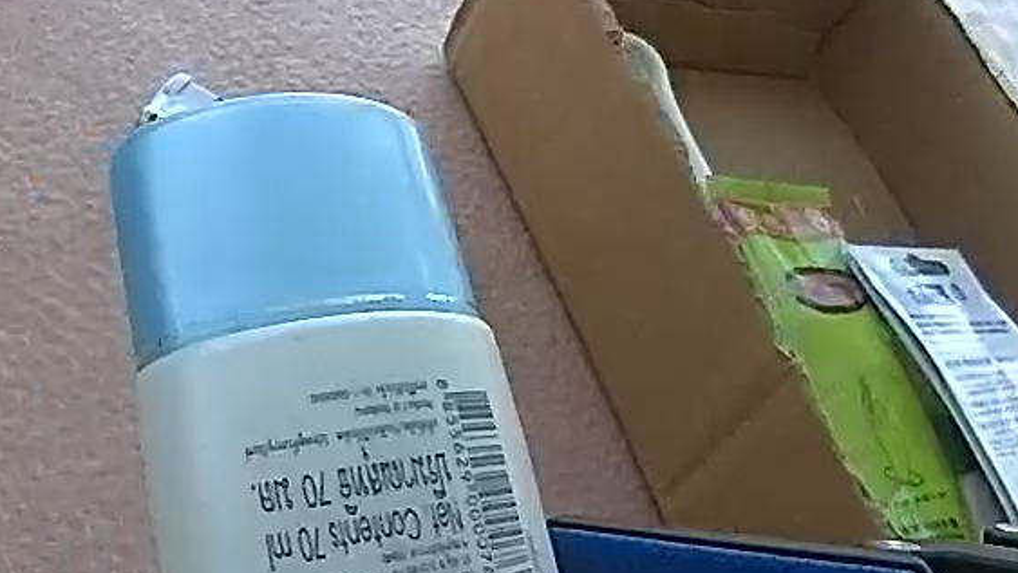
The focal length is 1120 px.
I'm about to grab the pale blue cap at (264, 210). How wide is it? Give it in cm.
3.9 cm.

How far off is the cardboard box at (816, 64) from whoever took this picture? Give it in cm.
38.4 cm.

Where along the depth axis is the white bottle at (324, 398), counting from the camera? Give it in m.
0.119 m.

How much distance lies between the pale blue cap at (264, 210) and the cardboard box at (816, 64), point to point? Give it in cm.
33.1 cm.

